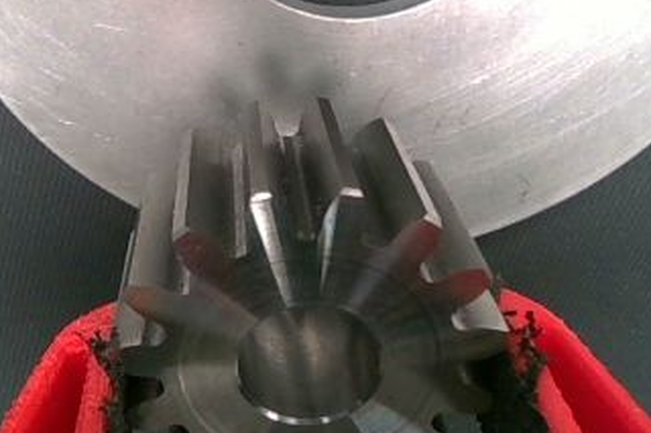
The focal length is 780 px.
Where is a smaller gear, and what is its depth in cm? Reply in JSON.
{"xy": [306, 314], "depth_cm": 8.0}
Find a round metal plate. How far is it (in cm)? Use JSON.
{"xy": [521, 76], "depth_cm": 12.3}
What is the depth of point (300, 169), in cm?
8.7
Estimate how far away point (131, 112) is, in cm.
12.6
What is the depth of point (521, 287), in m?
0.15
